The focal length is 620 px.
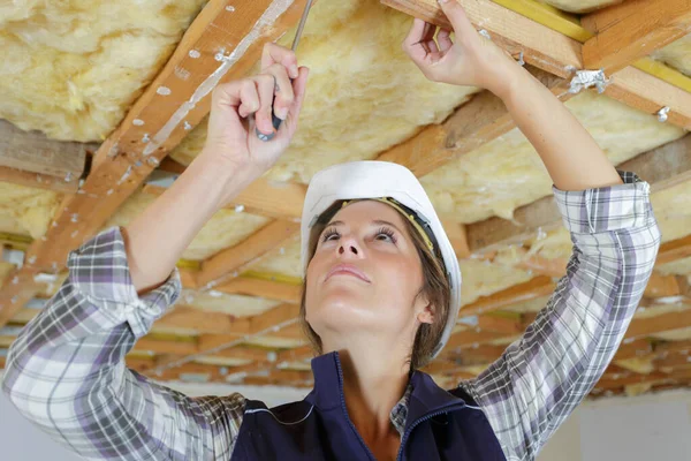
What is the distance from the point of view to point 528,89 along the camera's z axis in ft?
3.74

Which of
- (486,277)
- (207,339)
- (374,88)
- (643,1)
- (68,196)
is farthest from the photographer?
(207,339)

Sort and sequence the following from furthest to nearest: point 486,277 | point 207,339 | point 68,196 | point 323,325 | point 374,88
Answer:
point 207,339
point 486,277
point 68,196
point 374,88
point 323,325

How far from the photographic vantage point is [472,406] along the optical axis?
3.74ft

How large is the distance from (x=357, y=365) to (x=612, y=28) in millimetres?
991

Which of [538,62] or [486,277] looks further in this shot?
[486,277]

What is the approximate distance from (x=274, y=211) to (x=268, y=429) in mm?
1355

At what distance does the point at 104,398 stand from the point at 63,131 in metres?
1.38

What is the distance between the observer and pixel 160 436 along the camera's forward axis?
0.91 meters

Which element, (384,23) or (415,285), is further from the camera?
(384,23)

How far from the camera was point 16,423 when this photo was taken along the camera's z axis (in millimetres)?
5250

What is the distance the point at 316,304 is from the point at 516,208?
64.6 inches

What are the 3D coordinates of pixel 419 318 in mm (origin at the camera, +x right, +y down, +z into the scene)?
(155, 184, 1301)

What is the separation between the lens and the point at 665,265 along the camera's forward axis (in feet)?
10.5

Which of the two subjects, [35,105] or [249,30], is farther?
[35,105]

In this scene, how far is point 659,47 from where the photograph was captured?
4.61ft

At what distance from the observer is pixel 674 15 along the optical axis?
1.30 m

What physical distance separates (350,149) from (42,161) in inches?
39.1

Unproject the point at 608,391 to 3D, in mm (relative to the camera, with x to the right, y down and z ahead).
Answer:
(2795, 1706, 6609)

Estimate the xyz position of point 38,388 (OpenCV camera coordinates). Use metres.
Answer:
(-0.38, 0.20, 0.78)

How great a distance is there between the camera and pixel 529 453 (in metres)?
1.18

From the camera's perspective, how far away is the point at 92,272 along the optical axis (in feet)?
2.55

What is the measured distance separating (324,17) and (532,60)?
19.8 inches
